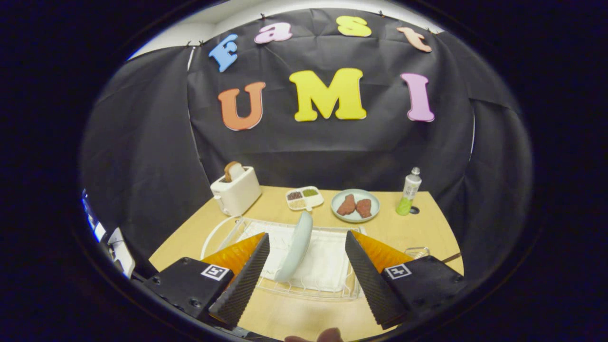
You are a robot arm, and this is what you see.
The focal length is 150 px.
Operator: What is the distance between the camera and the spot at pixel <414, 205>? [meters] Reply in plain English.
Robot: The spot at pixel <414, 205> sits 0.551 m from the camera.
Operator: How far is the spot at pixel <396, 210> from me, looking through this camera? [meters] Reply in plain English.
Robot: In this image, the depth of the spot at pixel <396, 210> is roughly 0.544 m.
Operator: Give the depth of the spot at pixel <414, 143> relative to the camera. [meters] Reply in plain English.
Robot: The spot at pixel <414, 143> is at a depth of 0.648 m.
Operator: Find the depth of the spot at pixel <262, 107>. [meters] Reply in plain English.
Robot: The estimated depth of the spot at pixel <262, 107> from the camera is 0.709 m.
Operator: Depth to the spot at pixel <261, 159>, please. [meters] Reply in plain English.
Robot: By my estimate, the spot at pixel <261, 159> is 0.858 m from the camera.
Operator: What's the z-distance of the spot at pixel <375, 160> from the camera? [meters] Reply in plain English.
Robot: The depth of the spot at pixel <375, 160> is 0.743 m.
Operator: Tell me the distance from the viewpoint to the spot at pixel <228, 99>. [meters] Reply in plain English.
Robot: The estimated depth of the spot at pixel <228, 99> from the camera is 0.699 m.
Operator: What is the distance between the spot at pixel <414, 143> and the spot at pixel <396, 210>, measured point to point? [meters] Reply in plain English.
Robot: From the spot at pixel <414, 143> to the spot at pixel <396, 210> it is 0.423 m.
